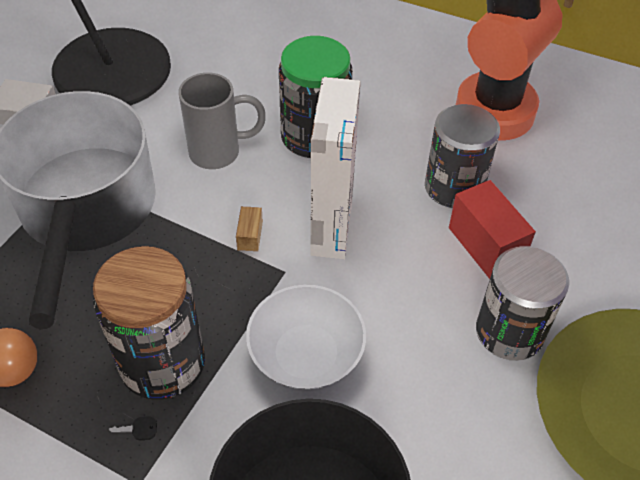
distance the can @ column 521, row 302 to the key @ column 139, row 428 (centimetres) = 39.2
distance the mug @ column 215, row 122 to the bowl @ column 306, row 336 (centimetres) = 28.1
distance the surface at column 53, row 101 to the surface at column 608, row 37 (centimetres) = 202.9
distance the surface at column 559, row 280 to the surface at column 272, row 97 (centimetres) = 49.3
distance the surface at column 494, row 385 to the surface at column 411, row 348 (centimetres) = 9.4
farther one between the mug @ column 215, row 122 and the key @ column 139, row 428 = mug
